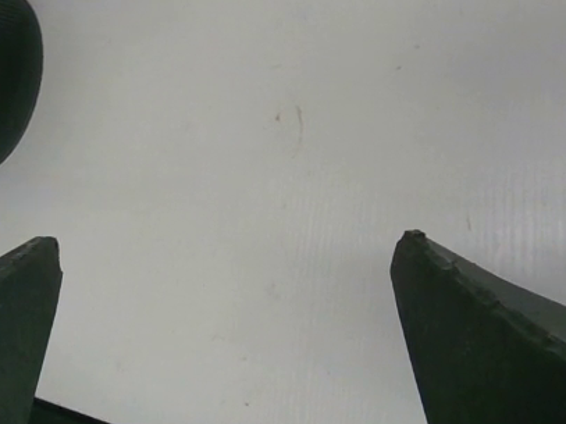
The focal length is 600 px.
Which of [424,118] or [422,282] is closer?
[422,282]

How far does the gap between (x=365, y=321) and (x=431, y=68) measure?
157mm

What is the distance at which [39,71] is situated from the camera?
53.2cm

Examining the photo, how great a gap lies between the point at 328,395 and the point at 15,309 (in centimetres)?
28.9

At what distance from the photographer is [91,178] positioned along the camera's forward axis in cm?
48.9

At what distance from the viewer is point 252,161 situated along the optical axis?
0.414m

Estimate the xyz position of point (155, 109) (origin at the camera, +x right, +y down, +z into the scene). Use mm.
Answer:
(-104, -83, 461)

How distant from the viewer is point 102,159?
1.592 feet

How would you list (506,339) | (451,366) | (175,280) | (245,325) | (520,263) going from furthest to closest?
(175,280) → (245,325) → (520,263) → (451,366) → (506,339)

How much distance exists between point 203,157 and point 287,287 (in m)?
0.115

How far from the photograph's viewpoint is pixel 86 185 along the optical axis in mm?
491

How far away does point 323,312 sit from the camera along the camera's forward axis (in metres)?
0.381

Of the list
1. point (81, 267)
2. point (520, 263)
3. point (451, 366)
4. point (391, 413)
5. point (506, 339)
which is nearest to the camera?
point (506, 339)

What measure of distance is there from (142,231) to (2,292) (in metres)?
0.358

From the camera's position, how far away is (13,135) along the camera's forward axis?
544 millimetres

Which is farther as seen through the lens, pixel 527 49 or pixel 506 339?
pixel 527 49

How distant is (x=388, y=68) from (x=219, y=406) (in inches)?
9.90

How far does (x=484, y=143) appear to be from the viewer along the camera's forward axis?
34.1 centimetres

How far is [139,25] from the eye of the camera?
1.564 ft

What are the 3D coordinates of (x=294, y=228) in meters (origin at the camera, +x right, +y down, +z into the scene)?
(0.005, 0.010, 0.394)

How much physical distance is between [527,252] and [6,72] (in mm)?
476

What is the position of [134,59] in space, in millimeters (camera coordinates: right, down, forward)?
(-125, -128, 476)
